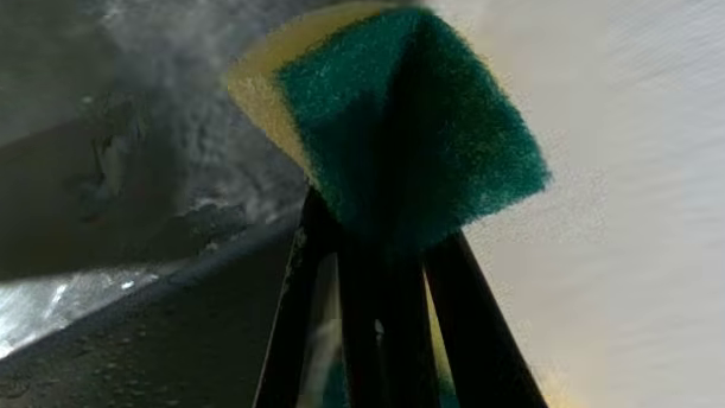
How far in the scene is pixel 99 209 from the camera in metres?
0.401

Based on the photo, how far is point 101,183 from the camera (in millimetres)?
399

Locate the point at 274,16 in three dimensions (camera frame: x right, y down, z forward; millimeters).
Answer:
(-51, -107, 444)

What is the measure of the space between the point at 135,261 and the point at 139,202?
0.111ft

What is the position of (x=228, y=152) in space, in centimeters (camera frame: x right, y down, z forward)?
(-7.8, -3.0, 44.6)

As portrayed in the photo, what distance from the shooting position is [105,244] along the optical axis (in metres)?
0.408

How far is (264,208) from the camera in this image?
470 mm

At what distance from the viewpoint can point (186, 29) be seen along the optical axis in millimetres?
411

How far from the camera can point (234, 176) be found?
45.2cm

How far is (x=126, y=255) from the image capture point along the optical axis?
417 mm

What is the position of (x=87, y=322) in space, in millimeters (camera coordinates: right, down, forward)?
(-149, 64, 407)

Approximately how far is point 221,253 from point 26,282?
4.45 inches

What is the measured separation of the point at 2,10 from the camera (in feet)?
1.135

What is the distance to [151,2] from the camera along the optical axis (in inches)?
15.53
